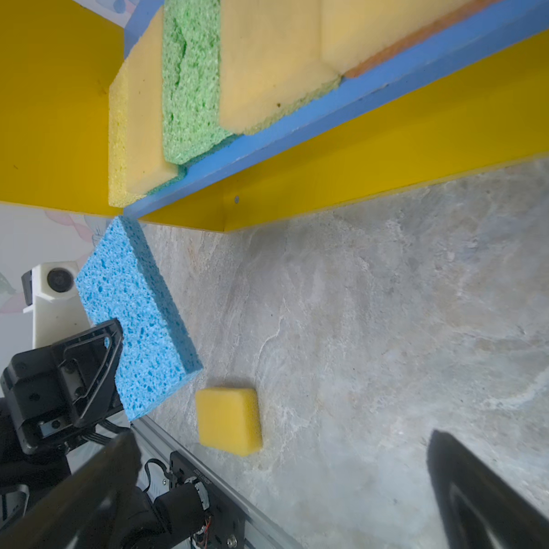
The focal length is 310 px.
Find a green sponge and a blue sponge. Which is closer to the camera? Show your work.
Green sponge: pixel (194, 132), depth ≈ 19.0 cm
Blue sponge: pixel (121, 284), depth ≈ 21.9 cm
Depths: 19.0 < 21.9
Closer to the camera: green sponge
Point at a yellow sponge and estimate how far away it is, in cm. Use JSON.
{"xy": [228, 418], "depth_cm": 38.8}
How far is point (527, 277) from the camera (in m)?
0.20
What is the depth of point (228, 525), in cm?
41.3
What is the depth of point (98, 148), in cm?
32.1
